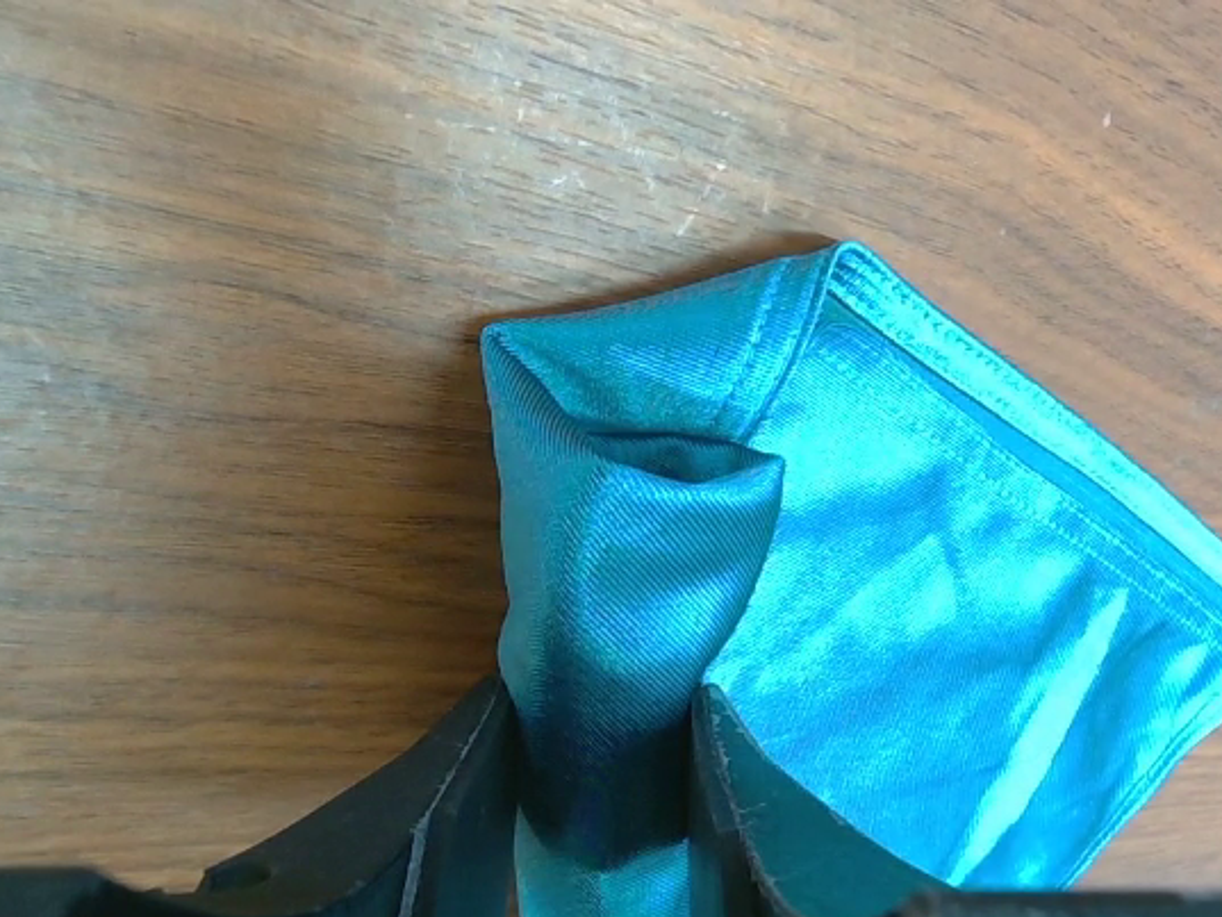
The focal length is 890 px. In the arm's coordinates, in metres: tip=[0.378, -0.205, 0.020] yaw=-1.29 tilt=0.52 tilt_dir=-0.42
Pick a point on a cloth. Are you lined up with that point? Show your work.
Cloth: at (984, 551)
Where the gripper would land: (603, 699)
Gap right in the image ≈ 0.083 m
Gap up in the image ≈ 0.010 m
Image right, in the arm's axes = (cos(yaw), sin(yaw)) = (cos(-1.29), sin(-1.29)) = (0.277, -0.961)
Image up, in the arm's axes = (-sin(yaw), cos(yaw)) = (0.961, 0.277)
Move = gap right · image right + gap up · image up = 0.083 · (0.277, -0.961) + 0.010 · (0.961, 0.277) = (0.033, -0.077) m
Target = tip + move = (0.378, -0.205) + (0.033, -0.077) = (0.411, -0.282) m
Length of the move = √(0.033² + (-0.077)²) = 0.084 m
Lined up (within 0.02 m)? 0.084 ≥ 0.02, so no
